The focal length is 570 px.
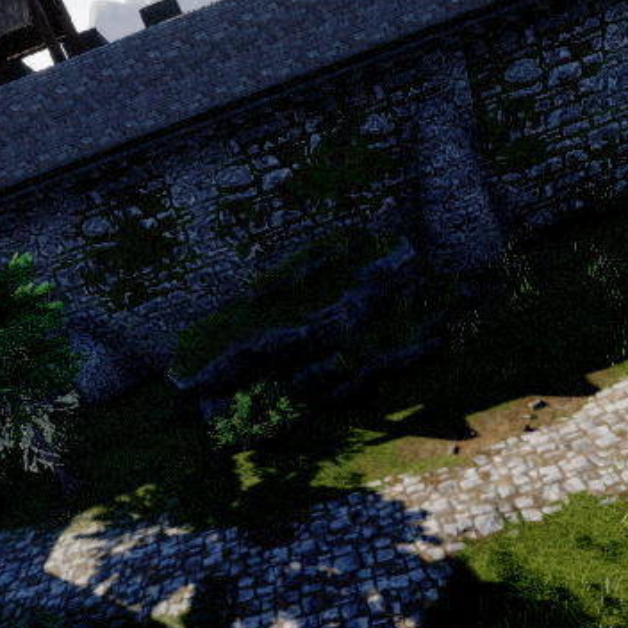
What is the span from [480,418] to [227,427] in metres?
6.30

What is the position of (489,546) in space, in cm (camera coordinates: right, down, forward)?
(316, 421, 978)

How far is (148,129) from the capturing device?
1888 cm

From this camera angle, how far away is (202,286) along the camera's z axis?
21422 mm

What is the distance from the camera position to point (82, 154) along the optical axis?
19.0 m

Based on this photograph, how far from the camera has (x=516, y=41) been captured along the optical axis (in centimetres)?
1906

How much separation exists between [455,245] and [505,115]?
4.59 meters

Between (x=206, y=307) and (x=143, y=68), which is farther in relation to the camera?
(x=206, y=307)

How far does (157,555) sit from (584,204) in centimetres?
1867

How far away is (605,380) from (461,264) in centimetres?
806

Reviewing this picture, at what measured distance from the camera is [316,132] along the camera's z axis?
19.8m

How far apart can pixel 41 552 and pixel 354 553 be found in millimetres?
8341

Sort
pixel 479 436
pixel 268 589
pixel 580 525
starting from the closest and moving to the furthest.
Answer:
pixel 580 525
pixel 268 589
pixel 479 436

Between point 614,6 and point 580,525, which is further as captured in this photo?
point 614,6

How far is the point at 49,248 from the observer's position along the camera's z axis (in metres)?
20.5

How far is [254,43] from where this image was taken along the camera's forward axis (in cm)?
1824

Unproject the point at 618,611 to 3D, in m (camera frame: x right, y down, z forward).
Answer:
(4.48, 4.39, 7.88)

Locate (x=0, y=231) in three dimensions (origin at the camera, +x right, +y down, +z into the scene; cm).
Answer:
(-1061, -267, 2000)

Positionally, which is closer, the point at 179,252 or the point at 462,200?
the point at 462,200

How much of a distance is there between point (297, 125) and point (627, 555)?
15.8m

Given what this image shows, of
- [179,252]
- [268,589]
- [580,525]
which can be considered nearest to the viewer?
[580,525]

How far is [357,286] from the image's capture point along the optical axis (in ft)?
55.2

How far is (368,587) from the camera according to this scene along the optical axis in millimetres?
9599
